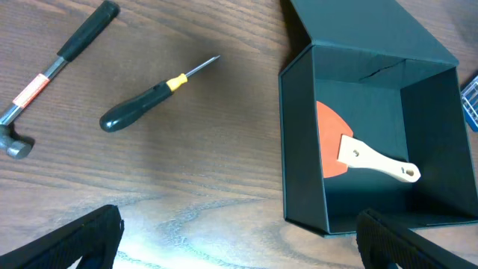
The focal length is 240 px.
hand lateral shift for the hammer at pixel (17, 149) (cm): 20 left
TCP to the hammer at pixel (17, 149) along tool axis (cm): 12
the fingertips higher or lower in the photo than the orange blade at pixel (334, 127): lower
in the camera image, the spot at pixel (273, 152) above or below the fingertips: above
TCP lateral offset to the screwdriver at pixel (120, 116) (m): 0.12 left
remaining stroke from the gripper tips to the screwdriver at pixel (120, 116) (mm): 151
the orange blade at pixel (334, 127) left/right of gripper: right
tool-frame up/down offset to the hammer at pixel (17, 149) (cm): 3 down
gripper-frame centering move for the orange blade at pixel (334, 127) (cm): 12 right, then 5 down
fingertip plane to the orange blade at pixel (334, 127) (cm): 21
